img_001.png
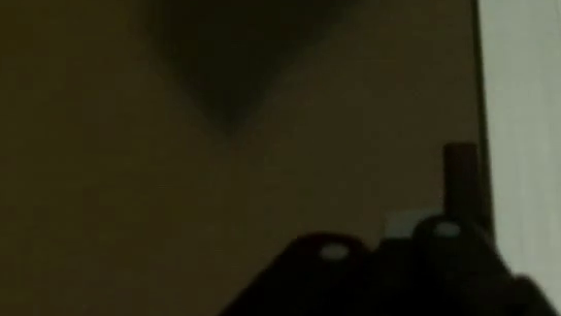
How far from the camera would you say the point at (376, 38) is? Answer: It's 483 mm away.
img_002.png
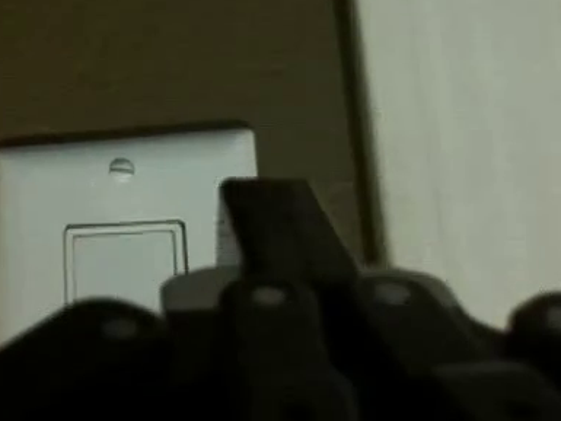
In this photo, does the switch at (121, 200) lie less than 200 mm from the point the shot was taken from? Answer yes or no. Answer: No.
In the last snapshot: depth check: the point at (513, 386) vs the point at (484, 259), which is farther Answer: The point at (484, 259), by depth.
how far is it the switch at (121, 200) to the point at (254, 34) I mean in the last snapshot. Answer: Straight line: 62 mm.
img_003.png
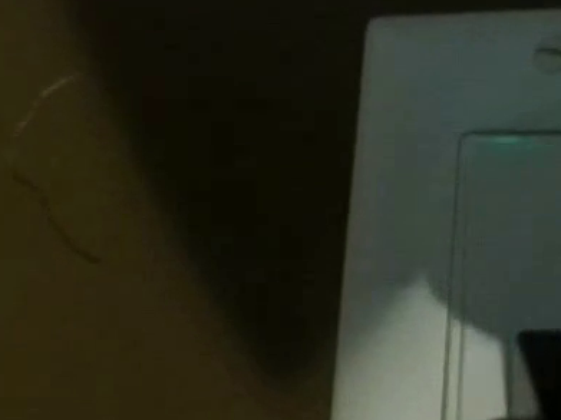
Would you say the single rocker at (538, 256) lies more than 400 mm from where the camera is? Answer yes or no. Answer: No.
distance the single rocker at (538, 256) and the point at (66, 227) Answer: They're about 98 mm apart.
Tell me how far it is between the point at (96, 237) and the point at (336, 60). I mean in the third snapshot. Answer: It's about 61 mm.
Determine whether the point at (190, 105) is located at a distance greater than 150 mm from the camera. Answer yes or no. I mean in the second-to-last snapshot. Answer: Yes.
